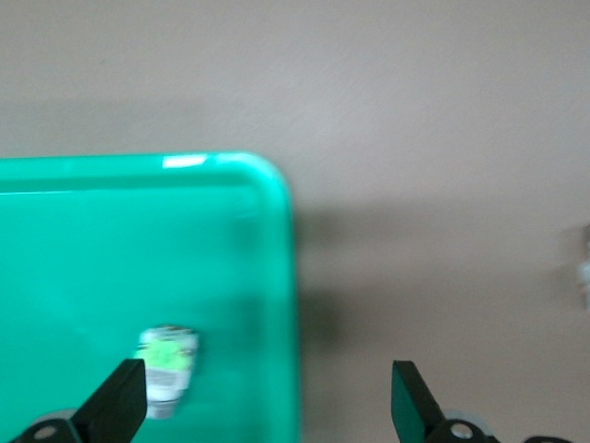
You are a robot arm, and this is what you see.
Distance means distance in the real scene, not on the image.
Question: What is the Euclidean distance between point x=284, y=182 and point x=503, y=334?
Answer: 8.0 inches.

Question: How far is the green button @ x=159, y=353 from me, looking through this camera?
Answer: 11.6 inches.

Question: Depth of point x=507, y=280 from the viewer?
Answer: 12.3 inches.

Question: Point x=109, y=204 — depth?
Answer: 12.1 inches.

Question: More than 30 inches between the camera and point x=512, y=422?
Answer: No.

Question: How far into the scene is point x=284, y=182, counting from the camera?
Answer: 11.9 inches.

